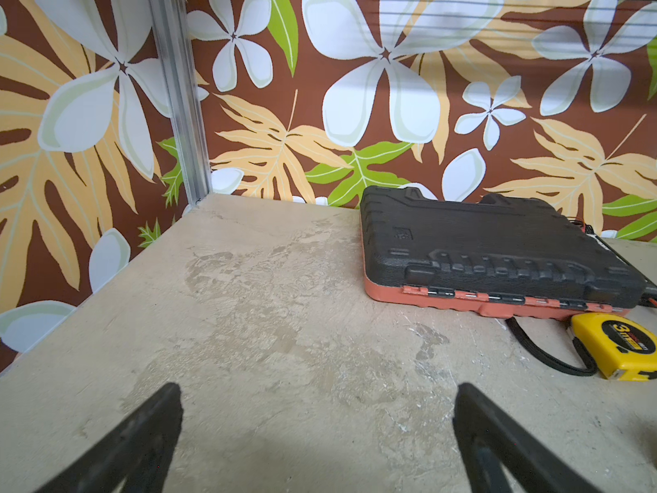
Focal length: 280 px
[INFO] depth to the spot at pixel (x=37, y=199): 27 cm
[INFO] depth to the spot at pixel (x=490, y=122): 44 cm
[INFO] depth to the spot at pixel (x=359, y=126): 46 cm
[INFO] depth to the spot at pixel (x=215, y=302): 29 cm
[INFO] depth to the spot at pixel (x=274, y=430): 20 cm
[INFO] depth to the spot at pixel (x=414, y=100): 43 cm
